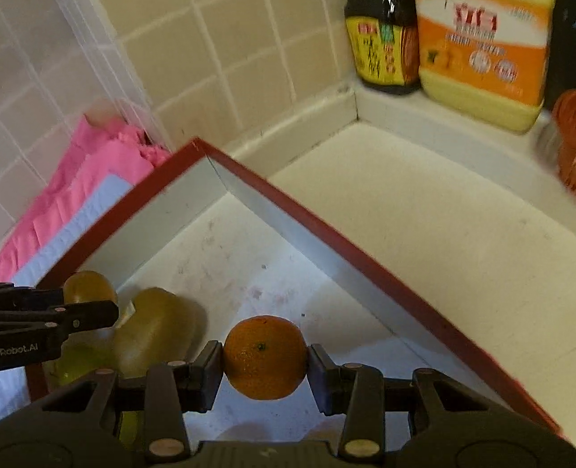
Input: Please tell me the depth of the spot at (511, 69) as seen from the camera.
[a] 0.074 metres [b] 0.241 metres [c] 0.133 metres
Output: b
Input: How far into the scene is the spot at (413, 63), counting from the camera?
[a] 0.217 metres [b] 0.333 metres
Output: b
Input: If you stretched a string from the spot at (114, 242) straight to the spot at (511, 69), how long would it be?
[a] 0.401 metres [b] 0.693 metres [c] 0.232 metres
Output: a
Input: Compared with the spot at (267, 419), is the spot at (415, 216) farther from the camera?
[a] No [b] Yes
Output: b
